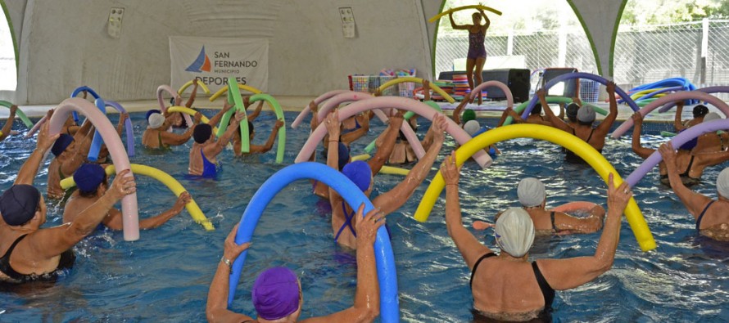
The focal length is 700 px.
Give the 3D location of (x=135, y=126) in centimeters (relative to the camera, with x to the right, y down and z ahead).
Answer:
(-549, -84, 1686)

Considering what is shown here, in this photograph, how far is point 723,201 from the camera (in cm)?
624

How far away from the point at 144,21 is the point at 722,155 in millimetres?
18122

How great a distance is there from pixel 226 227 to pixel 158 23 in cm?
1637

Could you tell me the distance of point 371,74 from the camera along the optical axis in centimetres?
2292

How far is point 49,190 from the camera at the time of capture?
811 cm

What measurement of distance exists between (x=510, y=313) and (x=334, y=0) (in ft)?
62.1

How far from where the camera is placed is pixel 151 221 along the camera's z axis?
6.66m

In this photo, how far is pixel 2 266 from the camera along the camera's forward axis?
203 inches

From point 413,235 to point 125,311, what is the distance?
10.2 feet

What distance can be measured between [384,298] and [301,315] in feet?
5.34

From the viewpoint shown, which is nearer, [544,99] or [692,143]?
[692,143]

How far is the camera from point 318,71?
23516 millimetres

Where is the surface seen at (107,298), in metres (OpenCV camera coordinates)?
(-2.02, 1.08, 5.54)

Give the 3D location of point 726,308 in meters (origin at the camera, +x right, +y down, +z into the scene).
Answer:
(2.67, 1.09, 5.20)

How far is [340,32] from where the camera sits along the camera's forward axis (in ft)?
74.9

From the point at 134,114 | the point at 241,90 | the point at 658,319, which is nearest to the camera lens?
the point at 658,319

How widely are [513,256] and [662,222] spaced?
14.0ft

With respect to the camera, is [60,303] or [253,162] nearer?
[60,303]

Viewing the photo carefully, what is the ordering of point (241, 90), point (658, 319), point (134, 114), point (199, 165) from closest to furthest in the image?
point (658, 319) → point (199, 165) → point (134, 114) → point (241, 90)

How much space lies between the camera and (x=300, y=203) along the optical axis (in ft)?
28.4

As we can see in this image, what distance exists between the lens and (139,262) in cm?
645
